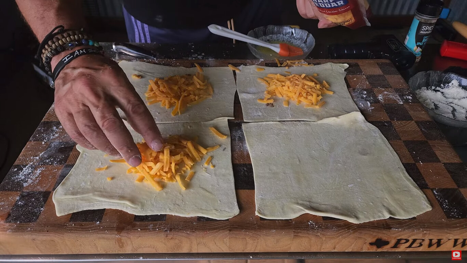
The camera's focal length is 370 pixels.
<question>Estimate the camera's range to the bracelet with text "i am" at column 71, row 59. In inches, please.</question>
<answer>15.5 in.</answer>
